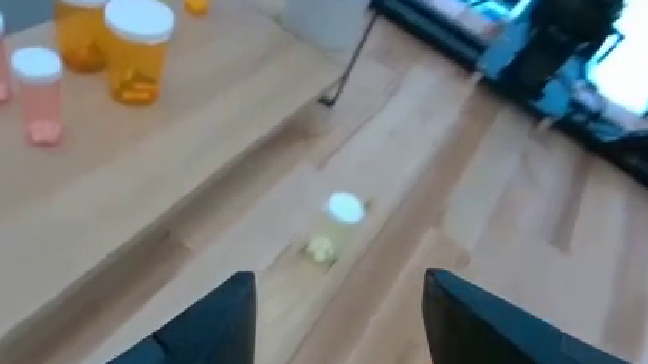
Find the real distance, not the image one, between the spot at pixel (432,148) and the spot at pixel (138,110). I need it in cm.
Answer:
A straight line from the spot at pixel (432,148) to the spot at pixel (138,110) would be 31.2 cm long.
What is the depth value of the spot at pixel (525,192), in cm?
Answer:
The z-distance from the camera to the spot at pixel (525,192) is 55.5 cm.
The spot at pixel (8,179) is how far from the camera, in cm?
Answer:
In camera coordinates, the spot at pixel (8,179) has a depth of 29.6 cm.
Judging from the image, how far is the spot at pixel (167,185) from the spot at pixel (639,136), in cm?
Answer:
Going straight from the spot at pixel (167,185) to the spot at pixel (639,136) covers 58.2 cm.
What's the z-distance of the spot at pixel (432,148) from the camera, in cm?
Answer:
Looking through the camera, the spot at pixel (432,148) is about 54.9 cm away.
